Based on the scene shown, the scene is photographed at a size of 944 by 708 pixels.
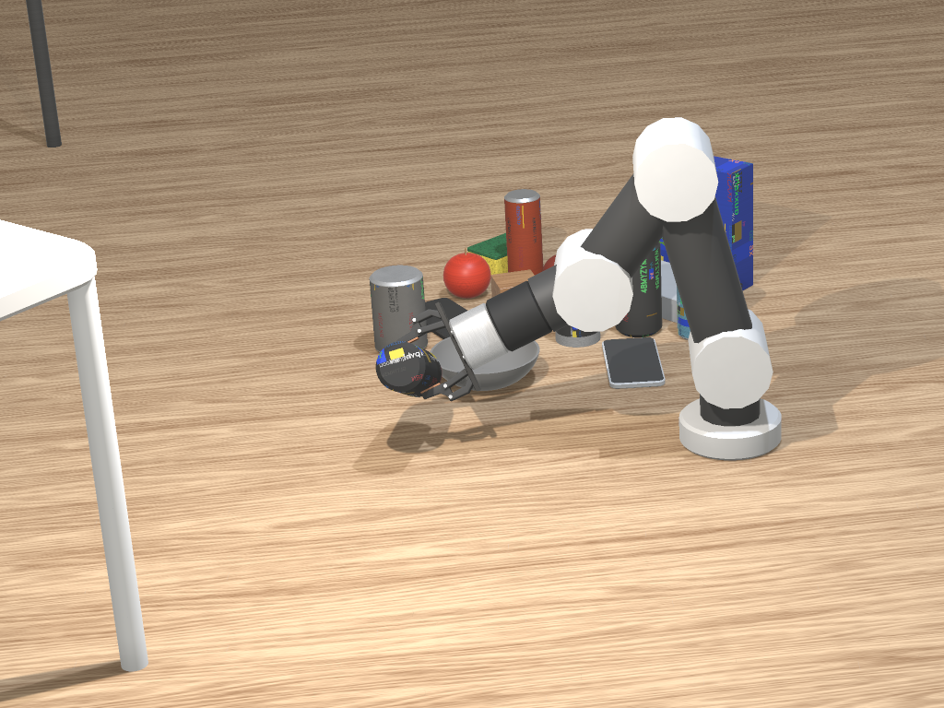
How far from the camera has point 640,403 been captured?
2617mm

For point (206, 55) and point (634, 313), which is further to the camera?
point (206, 55)

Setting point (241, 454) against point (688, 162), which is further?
point (241, 454)

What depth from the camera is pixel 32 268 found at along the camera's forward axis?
1869mm

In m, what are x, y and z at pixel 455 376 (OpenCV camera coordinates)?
(-0.020, 0.028, 2.472)

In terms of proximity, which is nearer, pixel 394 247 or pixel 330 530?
pixel 330 530

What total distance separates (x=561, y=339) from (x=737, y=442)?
0.433 m

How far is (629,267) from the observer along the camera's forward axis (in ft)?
7.914

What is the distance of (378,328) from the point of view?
9.172ft

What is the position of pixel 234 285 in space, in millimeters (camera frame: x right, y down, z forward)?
(-362, -105, 3093)

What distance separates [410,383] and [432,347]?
0.409 metres

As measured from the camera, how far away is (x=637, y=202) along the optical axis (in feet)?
7.758

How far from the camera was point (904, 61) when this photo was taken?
4028 mm

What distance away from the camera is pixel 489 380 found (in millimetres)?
2634

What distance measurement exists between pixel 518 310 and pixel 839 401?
0.453 metres

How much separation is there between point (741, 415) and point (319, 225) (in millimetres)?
1082

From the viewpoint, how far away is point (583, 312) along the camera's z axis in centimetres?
242.4

